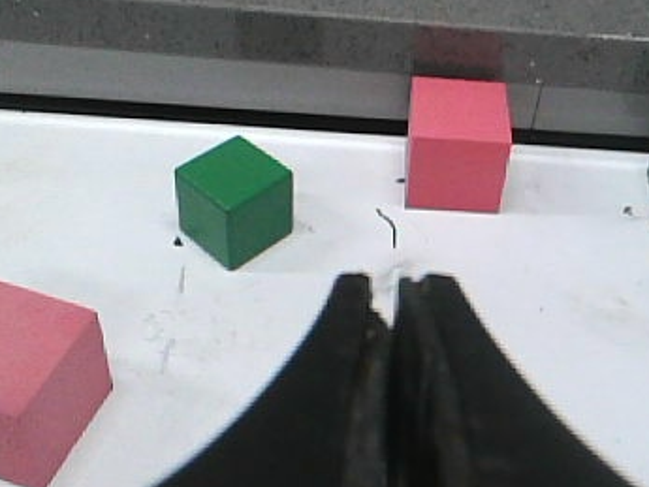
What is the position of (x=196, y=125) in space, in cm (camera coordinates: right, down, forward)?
(-8.6, -8.0, 62.9)

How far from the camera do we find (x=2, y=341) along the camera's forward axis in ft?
1.411

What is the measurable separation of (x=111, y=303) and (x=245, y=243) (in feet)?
0.254

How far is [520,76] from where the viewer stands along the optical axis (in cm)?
58.1

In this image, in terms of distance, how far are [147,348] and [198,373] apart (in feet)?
0.105

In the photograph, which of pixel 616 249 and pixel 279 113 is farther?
pixel 279 113

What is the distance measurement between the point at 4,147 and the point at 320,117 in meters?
0.203

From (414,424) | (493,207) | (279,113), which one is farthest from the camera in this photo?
(279,113)

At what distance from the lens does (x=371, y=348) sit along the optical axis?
105 mm

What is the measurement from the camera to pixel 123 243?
0.553 m

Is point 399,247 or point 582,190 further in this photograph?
point 582,190

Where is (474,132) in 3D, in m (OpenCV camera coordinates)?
(0.088, -0.065, 0.535)

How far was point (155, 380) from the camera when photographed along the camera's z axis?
1.601 feet

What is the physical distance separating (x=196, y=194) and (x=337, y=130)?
15.8 centimetres

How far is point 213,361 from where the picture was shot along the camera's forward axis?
0.496 meters

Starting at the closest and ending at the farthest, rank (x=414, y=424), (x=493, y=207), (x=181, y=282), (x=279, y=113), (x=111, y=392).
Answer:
(x=414, y=424) < (x=111, y=392) < (x=181, y=282) < (x=493, y=207) < (x=279, y=113)

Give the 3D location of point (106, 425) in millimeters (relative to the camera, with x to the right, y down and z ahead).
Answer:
(-103, 86, 470)

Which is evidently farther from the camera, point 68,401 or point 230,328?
point 230,328

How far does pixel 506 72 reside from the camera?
1.901ft

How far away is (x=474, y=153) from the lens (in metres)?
0.536

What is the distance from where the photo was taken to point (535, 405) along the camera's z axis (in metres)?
0.088

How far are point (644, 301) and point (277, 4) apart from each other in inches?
11.17

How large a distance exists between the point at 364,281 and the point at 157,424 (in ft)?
1.209
